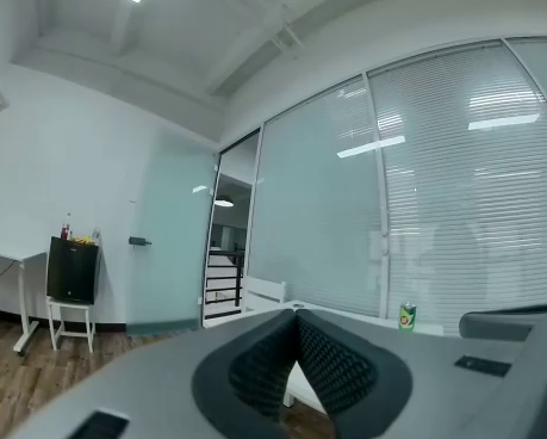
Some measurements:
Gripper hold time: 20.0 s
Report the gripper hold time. 20.0 s
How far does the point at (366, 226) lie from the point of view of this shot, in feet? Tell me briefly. About 2.9 feet.
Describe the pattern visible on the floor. The floor has a brown wood-plank pattern.
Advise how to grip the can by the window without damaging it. Grip its sides gently, keeping it upright.
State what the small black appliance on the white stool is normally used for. Keeping food and drinks cold
